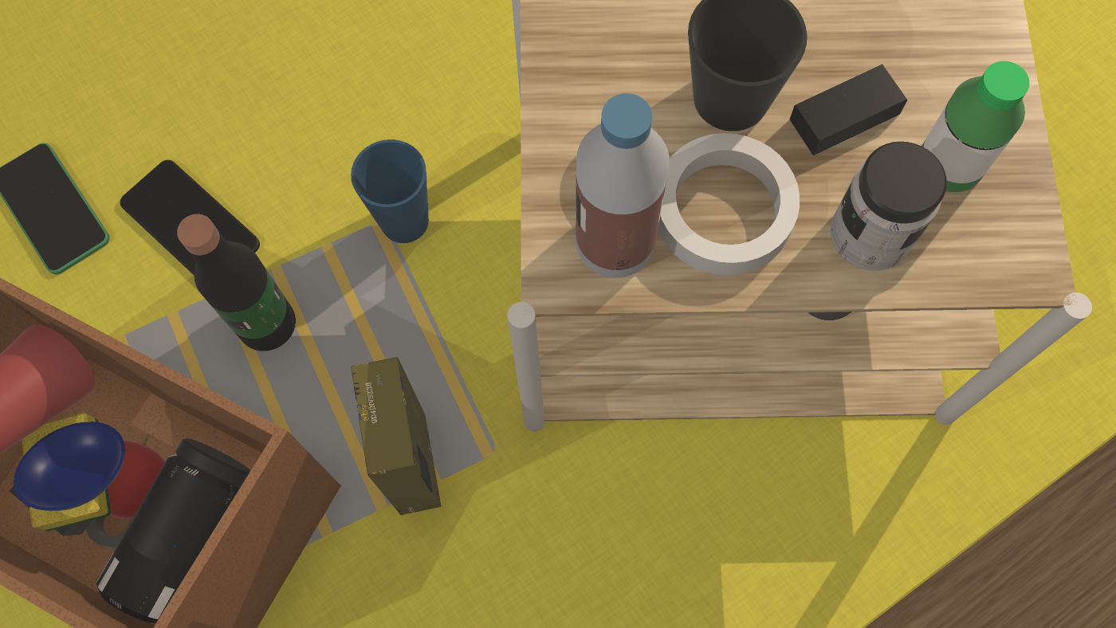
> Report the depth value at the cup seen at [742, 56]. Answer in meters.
Roughly 0.877 m from the viewpoint.
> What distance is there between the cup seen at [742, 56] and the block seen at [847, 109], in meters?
roughly 0.091 m
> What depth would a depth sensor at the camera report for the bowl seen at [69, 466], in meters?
Depth: 0.955 m.
